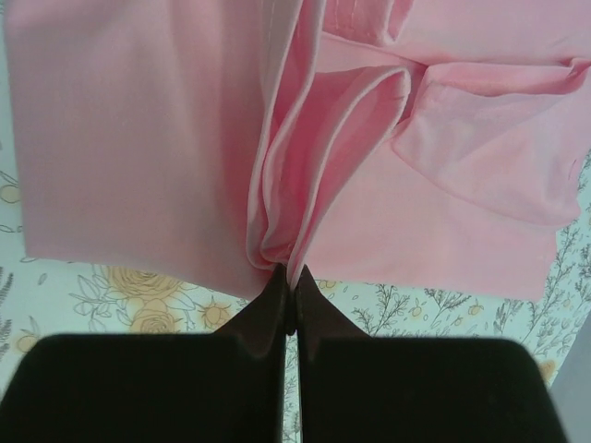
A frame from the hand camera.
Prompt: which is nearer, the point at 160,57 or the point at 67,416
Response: the point at 67,416

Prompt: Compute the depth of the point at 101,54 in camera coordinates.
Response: 0.163m

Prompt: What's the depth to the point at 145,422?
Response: 0.029m

